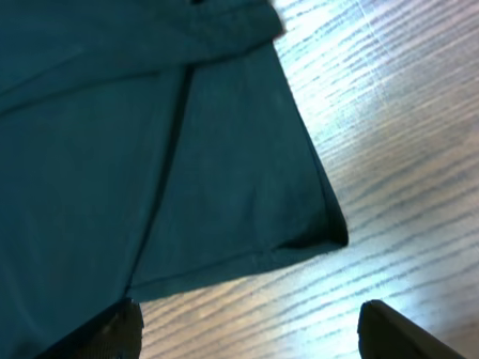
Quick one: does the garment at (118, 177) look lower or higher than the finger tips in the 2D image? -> higher
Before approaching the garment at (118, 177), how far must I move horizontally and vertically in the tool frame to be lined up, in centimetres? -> left by 9.4 and down by 2.3
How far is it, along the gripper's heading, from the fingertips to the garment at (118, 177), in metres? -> 0.155
